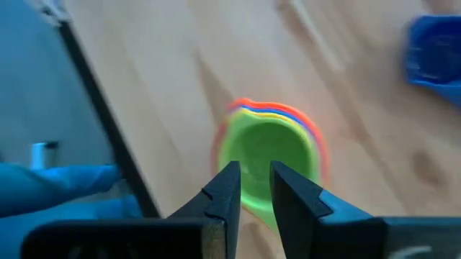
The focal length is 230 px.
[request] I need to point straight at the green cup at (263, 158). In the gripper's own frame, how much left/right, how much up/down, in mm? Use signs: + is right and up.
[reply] [+10, -25]
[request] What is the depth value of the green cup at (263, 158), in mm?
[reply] 174
